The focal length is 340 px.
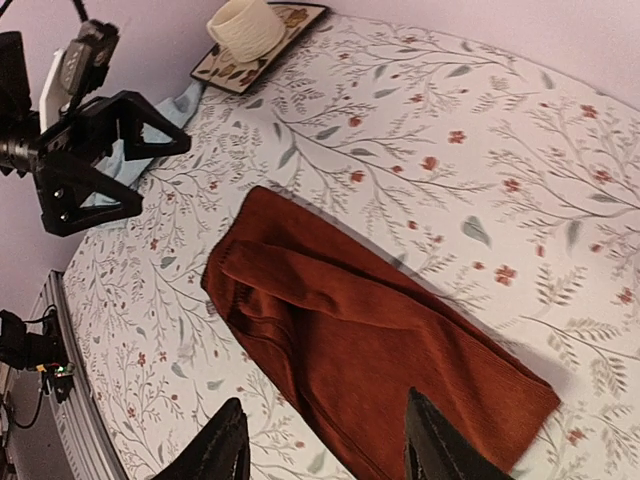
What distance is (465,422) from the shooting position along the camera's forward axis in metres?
0.21

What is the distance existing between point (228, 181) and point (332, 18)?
1.032ft

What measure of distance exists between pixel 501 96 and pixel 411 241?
0.602 feet

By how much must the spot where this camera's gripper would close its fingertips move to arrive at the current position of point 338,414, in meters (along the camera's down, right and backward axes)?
(0.091, 0.012, -0.157)

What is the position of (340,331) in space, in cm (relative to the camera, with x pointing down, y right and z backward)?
(7.8, 1.6, -27.7)

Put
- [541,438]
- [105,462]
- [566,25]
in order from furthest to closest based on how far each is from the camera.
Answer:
[105,462], [566,25], [541,438]

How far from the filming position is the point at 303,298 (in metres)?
0.29

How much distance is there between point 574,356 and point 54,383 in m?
0.74

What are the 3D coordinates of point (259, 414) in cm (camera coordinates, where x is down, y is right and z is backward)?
(16.8, -5.9, -29.1)

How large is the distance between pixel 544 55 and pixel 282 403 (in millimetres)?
444

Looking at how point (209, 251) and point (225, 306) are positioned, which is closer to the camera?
point (225, 306)

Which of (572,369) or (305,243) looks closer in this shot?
(572,369)

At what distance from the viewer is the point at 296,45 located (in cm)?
47.8

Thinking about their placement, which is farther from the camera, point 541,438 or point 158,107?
point 158,107

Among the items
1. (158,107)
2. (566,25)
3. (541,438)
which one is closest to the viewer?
(541,438)

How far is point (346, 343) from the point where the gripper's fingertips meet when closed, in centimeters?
18.2

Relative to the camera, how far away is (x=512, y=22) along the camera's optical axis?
0.892 ft

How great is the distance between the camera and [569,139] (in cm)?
25.1

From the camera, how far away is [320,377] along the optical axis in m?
0.27

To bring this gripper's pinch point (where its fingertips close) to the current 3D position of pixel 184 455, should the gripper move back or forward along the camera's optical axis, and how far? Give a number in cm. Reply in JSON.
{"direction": "back", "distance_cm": 3.2}

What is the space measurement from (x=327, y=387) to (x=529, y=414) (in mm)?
160

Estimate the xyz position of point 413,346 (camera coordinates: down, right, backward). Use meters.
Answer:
(0.083, 0.070, -0.246)

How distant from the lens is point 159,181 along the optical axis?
0.50 m

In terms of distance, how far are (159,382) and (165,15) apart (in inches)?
25.11

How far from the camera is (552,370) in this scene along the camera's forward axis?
201 millimetres

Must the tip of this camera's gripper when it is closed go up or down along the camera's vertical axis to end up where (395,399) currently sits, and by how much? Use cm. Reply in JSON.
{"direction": "down", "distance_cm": 7.2}

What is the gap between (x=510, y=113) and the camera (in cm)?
28.7
